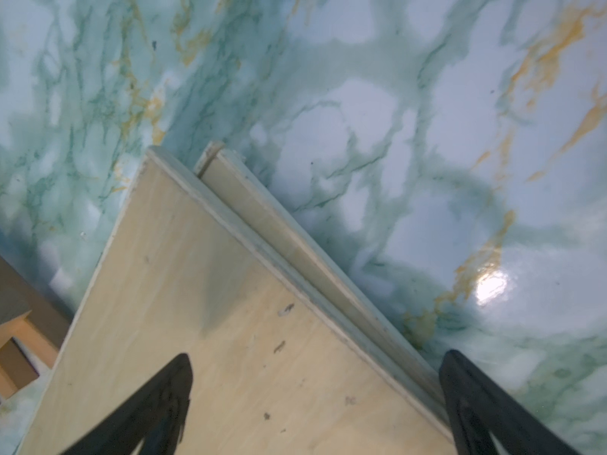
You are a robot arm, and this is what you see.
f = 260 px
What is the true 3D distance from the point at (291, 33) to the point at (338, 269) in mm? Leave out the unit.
87
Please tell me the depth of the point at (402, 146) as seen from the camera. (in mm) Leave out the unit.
92
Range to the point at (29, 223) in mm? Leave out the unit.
156
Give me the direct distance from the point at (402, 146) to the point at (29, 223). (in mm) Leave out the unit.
212
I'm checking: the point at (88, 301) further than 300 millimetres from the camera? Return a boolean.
false
